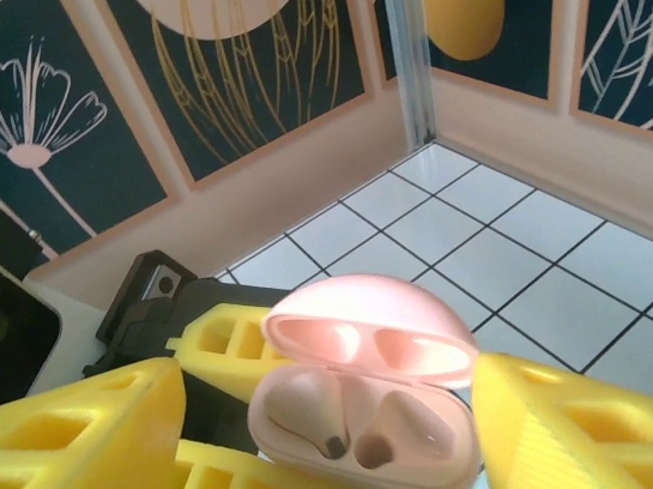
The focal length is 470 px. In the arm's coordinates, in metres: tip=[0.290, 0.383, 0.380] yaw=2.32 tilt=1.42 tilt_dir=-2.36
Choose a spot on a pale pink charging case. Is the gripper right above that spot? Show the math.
Pale pink charging case: pixel (372, 423)
Going straight down, the gripper lands at: (336, 404)
Offset right in the picture: about 0.007 m
Offset up in the picture: about -0.004 m
Picture right, in the arm's axes = (cos(yaw), sin(yaw)) = (cos(2.32), sin(2.32)) = (-0.681, 0.732)
Picture up, in the arm's axes = (-sin(yaw), cos(yaw)) = (-0.732, -0.681)
Move = offset right * picture right + offset up * picture up = 0.007 * (-0.681, 0.732) + (-0.004) * (-0.732, -0.681) = (-0.002, 0.008) m
Target = tip + move = (0.290, 0.383) + (-0.002, 0.008) = (0.288, 0.391) m
Distance to move = sqrt((-0.002)^2 + 0.008^2) = 0.008 m
Lined up (within 0.02 m)? 0.008 < 0.02, so yes
